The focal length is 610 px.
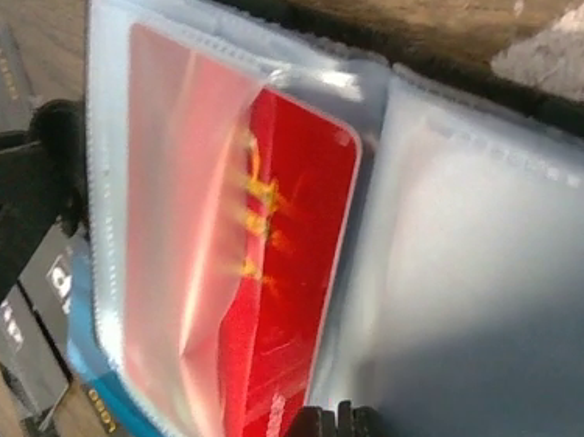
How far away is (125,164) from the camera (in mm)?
126

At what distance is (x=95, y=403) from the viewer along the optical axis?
20.7cm

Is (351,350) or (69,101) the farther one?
(69,101)

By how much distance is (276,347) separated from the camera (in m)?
0.099

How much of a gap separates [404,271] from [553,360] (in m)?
0.021

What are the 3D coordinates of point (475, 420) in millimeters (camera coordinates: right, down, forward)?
(23, 26, 75)

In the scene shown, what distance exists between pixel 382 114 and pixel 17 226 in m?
0.109

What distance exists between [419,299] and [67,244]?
0.438ft

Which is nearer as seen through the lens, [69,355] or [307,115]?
[307,115]

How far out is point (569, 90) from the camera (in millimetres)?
69

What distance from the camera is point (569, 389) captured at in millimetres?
65

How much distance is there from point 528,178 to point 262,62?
0.043 meters

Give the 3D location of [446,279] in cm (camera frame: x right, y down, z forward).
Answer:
(1.9, 0.7, 7.3)

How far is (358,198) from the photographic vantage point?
3.21 inches

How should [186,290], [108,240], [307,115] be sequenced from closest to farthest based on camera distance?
[307,115], [186,290], [108,240]

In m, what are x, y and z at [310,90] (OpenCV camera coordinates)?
(0.003, -0.017, 0.082)

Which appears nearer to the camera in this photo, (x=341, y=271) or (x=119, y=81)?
(x=341, y=271)

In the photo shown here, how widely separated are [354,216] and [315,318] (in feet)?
0.062

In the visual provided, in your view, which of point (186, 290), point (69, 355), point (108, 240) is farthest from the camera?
point (69, 355)

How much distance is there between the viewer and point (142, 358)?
0.461 ft

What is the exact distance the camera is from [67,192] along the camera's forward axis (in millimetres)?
161

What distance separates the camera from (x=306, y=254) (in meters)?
0.089

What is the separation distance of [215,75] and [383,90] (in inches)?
1.16
